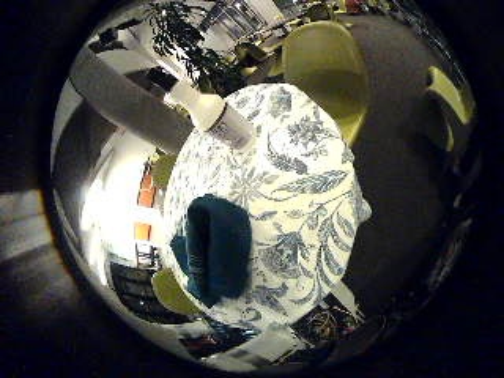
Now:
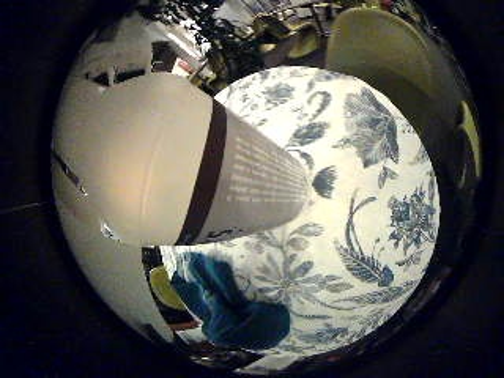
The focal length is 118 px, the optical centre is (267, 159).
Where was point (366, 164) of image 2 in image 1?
[275, 117]
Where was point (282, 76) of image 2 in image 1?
[246, 92]
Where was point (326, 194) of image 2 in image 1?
[258, 135]
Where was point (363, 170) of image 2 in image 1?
[273, 120]
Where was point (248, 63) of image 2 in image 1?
[233, 86]
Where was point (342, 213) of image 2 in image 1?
[265, 139]
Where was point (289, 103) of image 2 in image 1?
[246, 105]
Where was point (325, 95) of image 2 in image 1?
[261, 96]
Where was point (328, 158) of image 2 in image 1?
[259, 121]
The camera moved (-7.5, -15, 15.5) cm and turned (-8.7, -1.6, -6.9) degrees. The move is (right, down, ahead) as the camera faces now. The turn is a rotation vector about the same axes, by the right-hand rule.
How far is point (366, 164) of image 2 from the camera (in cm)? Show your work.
Match in image 1: (275, 117)
Lens distortion: too large to triangulate
Depth by eye ≈ 11.5 cm
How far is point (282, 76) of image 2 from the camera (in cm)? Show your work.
Match in image 1: (246, 92)
Lens distortion: too large to triangulate
Depth by eye ≈ 24.3 cm
